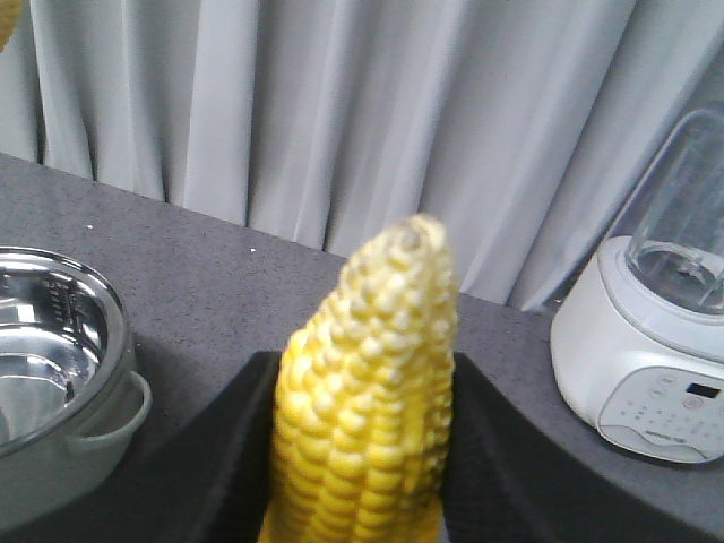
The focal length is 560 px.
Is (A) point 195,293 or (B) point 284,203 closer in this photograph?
(A) point 195,293

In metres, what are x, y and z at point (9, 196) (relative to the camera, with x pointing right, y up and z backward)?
(-0.498, 0.083, -0.792)

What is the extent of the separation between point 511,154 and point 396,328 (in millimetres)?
645

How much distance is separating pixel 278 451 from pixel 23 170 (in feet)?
3.008

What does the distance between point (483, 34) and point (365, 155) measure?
0.218 meters

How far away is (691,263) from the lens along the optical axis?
0.627 meters

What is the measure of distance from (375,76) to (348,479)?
670mm

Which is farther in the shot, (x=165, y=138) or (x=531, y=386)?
(x=165, y=138)

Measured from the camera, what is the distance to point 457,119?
0.693 meters

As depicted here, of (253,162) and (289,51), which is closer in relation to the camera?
(289,51)

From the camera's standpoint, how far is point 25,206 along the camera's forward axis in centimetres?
78.0

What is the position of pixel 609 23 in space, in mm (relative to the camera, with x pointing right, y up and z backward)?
(252, 240, -584)

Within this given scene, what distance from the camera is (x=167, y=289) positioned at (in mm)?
704

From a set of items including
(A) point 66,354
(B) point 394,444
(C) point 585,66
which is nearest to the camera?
(B) point 394,444

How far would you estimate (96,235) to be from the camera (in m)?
0.761

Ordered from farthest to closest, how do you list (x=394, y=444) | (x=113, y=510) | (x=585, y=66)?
(x=585, y=66) > (x=394, y=444) > (x=113, y=510)

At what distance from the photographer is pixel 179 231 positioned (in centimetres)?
80.0

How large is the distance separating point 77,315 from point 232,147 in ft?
1.049

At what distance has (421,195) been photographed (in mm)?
739

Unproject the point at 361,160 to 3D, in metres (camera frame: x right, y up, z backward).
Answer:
(-0.004, 0.130, -0.766)

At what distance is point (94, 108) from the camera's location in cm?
80.9

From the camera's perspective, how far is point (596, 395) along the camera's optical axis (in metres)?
0.596

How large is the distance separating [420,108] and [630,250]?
29.0 centimetres
